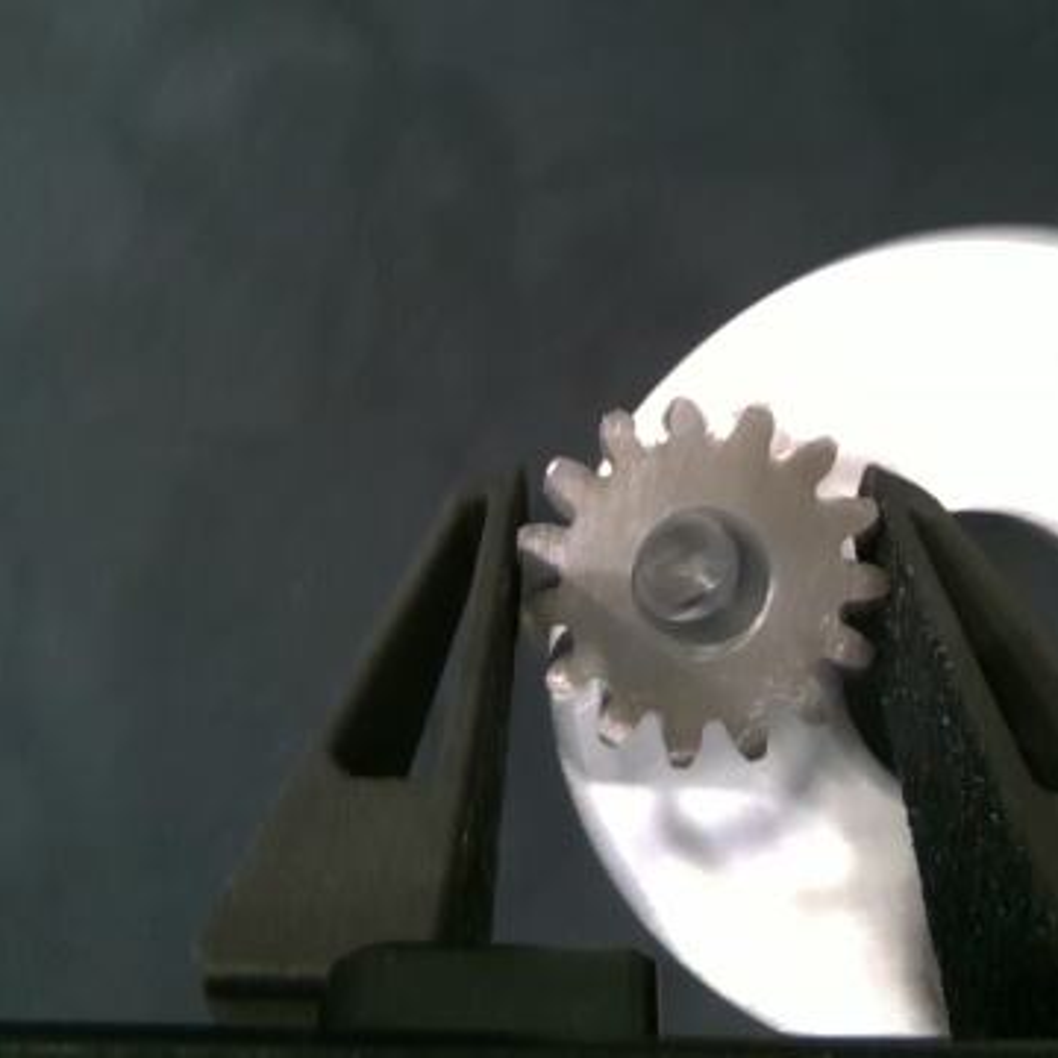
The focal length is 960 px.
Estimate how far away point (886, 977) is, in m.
0.156
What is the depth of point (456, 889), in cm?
7.0
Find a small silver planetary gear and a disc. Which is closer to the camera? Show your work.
Small silver planetary gear: at (697, 577), depth ≈ 11.0 cm
Disc: at (918, 354), depth ≈ 15.4 cm
Depths: 11.0 < 15.4
Closer: small silver planetary gear
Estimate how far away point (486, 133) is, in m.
0.162
